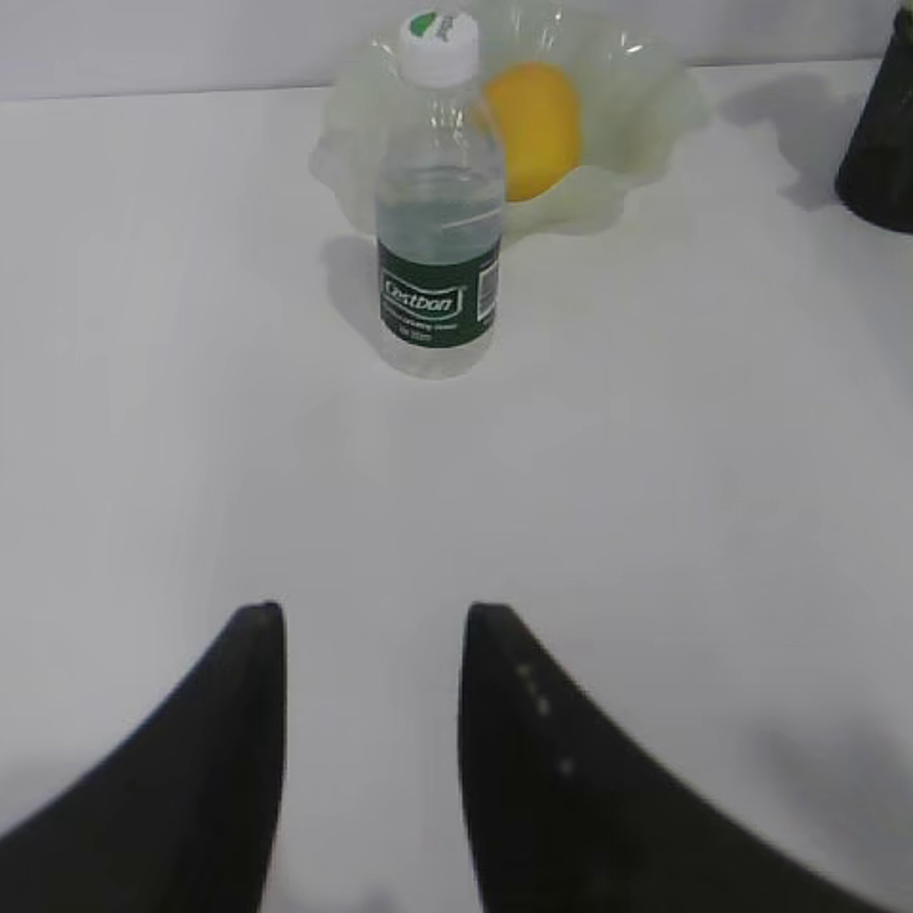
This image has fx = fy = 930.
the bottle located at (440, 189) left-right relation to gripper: right
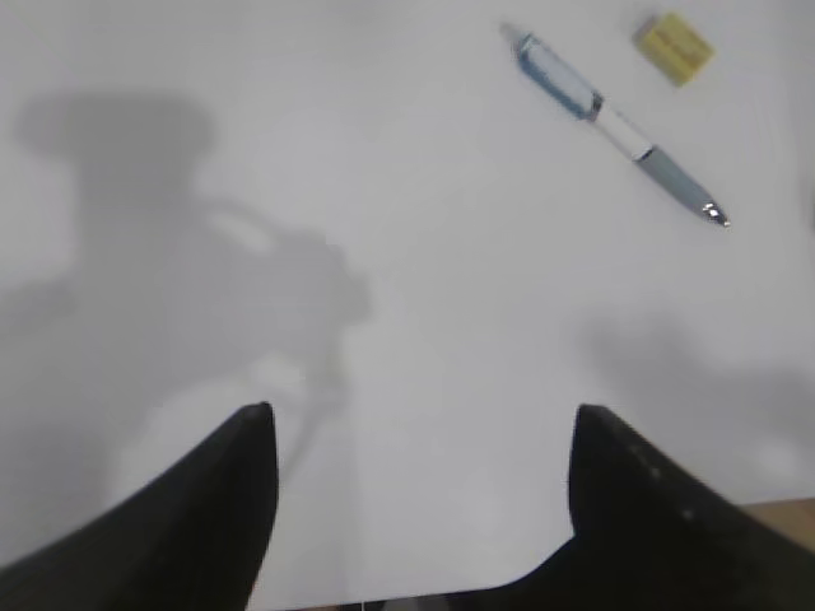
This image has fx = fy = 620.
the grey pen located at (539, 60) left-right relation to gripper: right
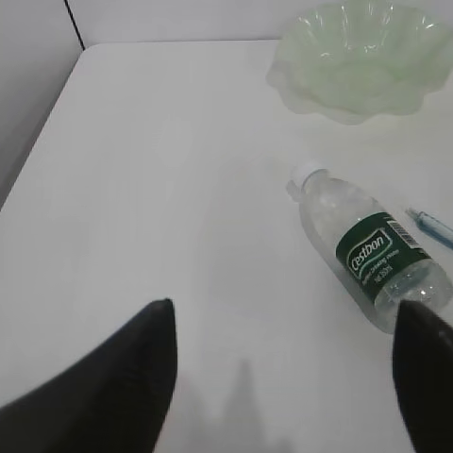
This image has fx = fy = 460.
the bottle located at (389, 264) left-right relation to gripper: right
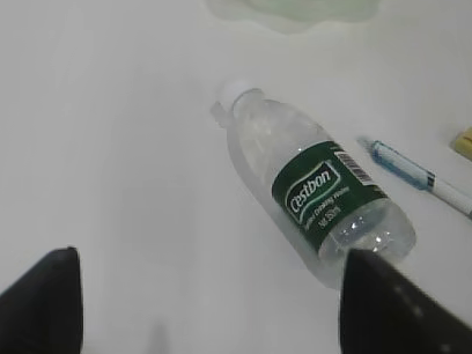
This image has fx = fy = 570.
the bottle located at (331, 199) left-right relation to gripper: right
